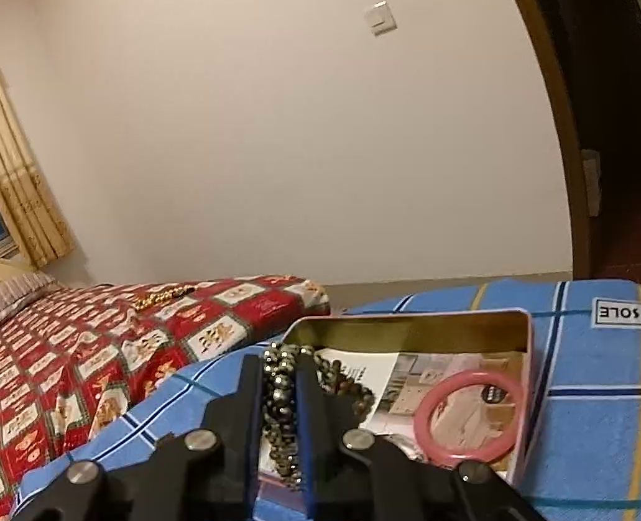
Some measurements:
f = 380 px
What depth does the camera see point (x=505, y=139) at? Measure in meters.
~1.032 m
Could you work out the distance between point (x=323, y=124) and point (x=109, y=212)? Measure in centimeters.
~160.4 cm
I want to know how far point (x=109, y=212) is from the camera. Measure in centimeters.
~214.7 cm
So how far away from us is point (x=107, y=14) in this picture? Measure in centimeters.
~143.2 cm
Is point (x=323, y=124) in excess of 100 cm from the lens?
yes
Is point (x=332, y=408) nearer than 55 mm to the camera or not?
no
